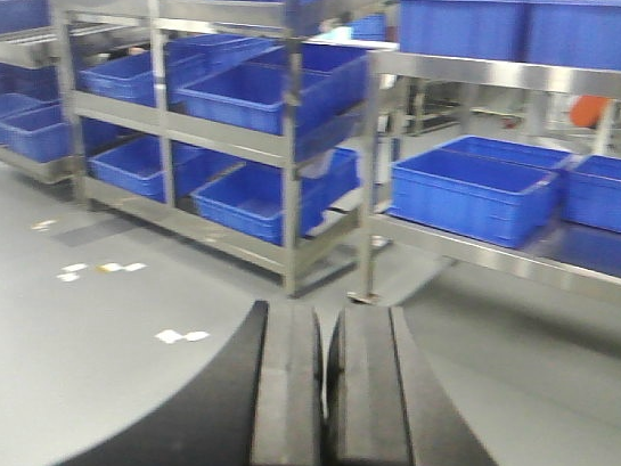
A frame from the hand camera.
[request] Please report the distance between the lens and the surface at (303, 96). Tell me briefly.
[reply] 1.83 meters or so.
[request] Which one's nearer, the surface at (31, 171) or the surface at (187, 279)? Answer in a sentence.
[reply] The surface at (187, 279) is closer.
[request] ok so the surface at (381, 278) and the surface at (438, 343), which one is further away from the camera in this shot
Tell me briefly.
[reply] The surface at (381, 278).
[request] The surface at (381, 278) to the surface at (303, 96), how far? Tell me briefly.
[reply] approx 0.75 meters
